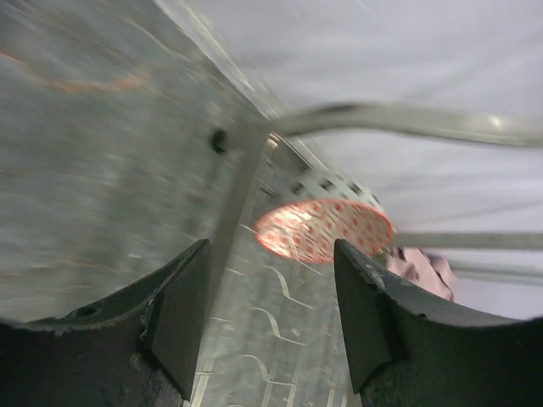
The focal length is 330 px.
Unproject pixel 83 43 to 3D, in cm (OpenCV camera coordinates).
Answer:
(-13.1, -10.8, 22.3)

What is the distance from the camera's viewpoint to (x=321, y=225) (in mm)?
303

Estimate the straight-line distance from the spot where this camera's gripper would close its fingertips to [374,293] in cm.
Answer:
6.9

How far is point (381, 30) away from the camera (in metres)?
0.25

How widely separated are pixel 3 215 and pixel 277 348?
293 mm

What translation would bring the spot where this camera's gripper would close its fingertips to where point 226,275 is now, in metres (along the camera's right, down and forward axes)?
(-0.046, 0.052, 0.171)

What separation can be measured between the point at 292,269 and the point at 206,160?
177 mm

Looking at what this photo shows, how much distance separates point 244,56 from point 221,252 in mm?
186

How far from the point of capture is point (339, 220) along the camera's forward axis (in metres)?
0.29

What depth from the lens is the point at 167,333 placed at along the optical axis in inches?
3.34

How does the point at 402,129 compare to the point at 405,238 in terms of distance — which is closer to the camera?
the point at 402,129

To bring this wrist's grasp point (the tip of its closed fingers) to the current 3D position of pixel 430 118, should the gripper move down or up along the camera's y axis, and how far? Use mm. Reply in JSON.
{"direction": "up", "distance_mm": 75}

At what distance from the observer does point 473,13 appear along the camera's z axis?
0.22m

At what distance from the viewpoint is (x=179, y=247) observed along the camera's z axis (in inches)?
10.99

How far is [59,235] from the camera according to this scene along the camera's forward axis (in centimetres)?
20.9

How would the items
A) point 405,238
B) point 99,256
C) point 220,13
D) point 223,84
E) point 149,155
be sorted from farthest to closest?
point 405,238, point 223,84, point 220,13, point 149,155, point 99,256

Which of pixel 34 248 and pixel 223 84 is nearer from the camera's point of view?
pixel 34 248

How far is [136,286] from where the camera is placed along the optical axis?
0.306ft

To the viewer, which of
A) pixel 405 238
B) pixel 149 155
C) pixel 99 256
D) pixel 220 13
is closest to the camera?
pixel 99 256

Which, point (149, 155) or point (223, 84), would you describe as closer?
point (149, 155)

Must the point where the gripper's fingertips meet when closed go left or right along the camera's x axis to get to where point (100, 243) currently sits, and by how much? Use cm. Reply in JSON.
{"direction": "left", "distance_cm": 12.0}

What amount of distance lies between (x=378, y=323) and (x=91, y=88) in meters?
0.24

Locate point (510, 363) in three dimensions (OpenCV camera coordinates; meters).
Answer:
(0.029, 0.020, 0.041)

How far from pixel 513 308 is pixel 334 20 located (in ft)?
2.46

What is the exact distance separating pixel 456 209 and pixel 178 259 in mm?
485

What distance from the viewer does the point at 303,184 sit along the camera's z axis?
0.25 metres

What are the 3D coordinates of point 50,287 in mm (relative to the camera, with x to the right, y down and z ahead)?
(-141, 53, 204)
